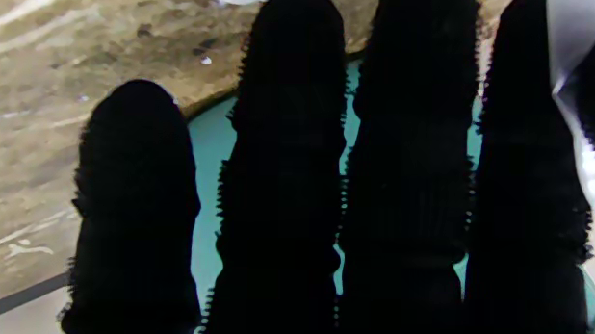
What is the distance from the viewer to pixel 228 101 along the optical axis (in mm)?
210

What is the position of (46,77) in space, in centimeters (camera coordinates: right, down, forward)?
(-6.3, -2.4, 14.6)

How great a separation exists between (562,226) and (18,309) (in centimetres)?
52.2

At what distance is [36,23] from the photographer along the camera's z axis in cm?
12.2

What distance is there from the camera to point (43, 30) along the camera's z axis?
0.410 ft

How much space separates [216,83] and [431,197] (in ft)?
0.403

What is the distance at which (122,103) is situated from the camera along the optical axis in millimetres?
106

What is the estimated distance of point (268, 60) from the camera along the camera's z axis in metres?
0.097

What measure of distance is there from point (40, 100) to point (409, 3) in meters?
0.114

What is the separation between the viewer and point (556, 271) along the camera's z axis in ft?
0.301

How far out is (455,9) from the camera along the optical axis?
0.087 metres

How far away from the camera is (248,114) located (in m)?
0.099

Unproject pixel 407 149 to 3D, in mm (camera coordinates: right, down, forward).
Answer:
(20, -3, 92)

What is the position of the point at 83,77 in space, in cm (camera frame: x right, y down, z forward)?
(-5.7, -2.5, 15.3)

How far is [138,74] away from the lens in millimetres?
166

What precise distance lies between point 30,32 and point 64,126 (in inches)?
2.40
